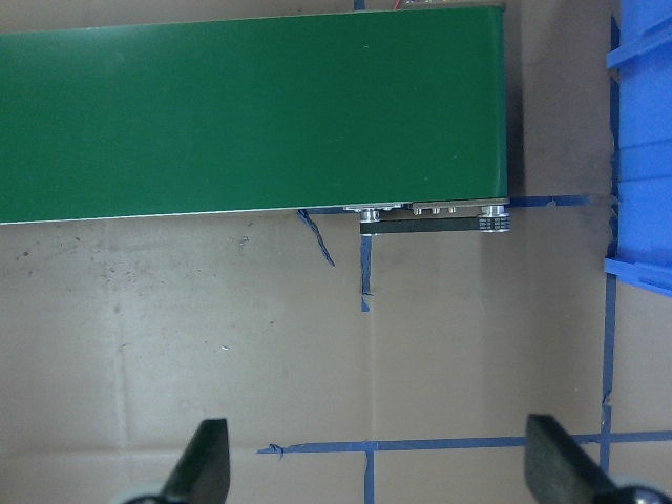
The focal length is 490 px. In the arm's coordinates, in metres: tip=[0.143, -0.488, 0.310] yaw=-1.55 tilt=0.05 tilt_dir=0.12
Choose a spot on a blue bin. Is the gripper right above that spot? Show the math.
Blue bin: pixel (643, 58)
Going straight down, the gripper lands at: (353, 299)
Offset right in the picture ≈ 0.241 m
Offset up in the picture ≈ 0.206 m
Picture right, in the arm's axes = (cos(yaw), sin(yaw)) = (cos(-1.55), sin(-1.55)) = (0.021, -1.000)
Picture up, in the arm's axes = (-sin(yaw), cos(yaw)) = (1.000, 0.021)
Move = offset right × picture right + offset up × picture up = 0.241 × (0.021, -1.000) + 0.206 × (1.000, 0.021) = (0.211, -0.237) m
Goal = tip + move = (0.143, -0.488) + (0.211, -0.237) = (0.354, -0.725) m
Length of the move = √(0.211² + (-0.237)²) = 0.317 m
Lined up (within 0.02 m)? 0.317 ≥ 0.02, so no
